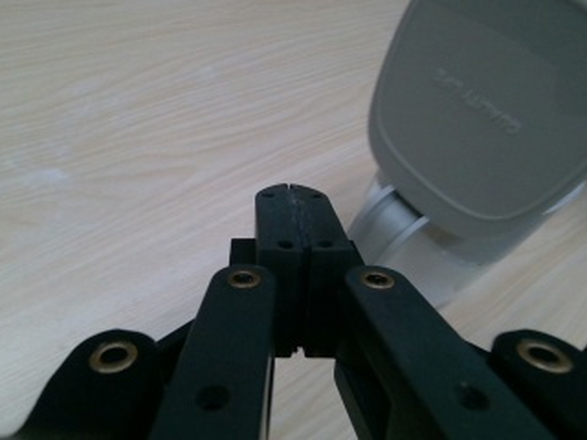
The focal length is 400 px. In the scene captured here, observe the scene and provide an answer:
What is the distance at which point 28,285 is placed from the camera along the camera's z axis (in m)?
0.201

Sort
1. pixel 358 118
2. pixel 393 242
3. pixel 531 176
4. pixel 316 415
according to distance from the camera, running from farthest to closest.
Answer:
pixel 358 118 > pixel 316 415 > pixel 393 242 > pixel 531 176

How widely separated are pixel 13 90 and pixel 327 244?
0.314 m

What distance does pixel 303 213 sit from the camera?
0.107m

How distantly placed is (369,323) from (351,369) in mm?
19

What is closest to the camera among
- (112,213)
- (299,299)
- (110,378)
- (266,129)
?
(110,378)

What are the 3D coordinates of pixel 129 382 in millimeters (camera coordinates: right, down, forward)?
(-23, 23, 54)

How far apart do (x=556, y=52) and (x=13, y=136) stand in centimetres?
30.3

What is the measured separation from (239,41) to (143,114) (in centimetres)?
15.3

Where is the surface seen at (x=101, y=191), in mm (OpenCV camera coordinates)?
(-124, -18, 248)

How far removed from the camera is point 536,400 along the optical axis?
0.184ft

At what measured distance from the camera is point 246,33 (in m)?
0.415

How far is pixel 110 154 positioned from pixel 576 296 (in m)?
0.336

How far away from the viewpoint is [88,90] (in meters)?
0.306

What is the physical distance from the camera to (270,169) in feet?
0.971

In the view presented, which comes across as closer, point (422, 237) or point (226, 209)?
point (422, 237)

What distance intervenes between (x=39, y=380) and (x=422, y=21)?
0.712 feet

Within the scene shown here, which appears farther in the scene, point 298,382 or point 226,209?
point 226,209

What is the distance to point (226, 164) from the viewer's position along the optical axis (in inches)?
11.39

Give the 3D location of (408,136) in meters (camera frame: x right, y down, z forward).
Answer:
(0.043, -0.032, 0.155)

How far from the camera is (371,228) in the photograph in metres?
0.175

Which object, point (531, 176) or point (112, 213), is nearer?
point (531, 176)

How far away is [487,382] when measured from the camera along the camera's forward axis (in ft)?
0.179
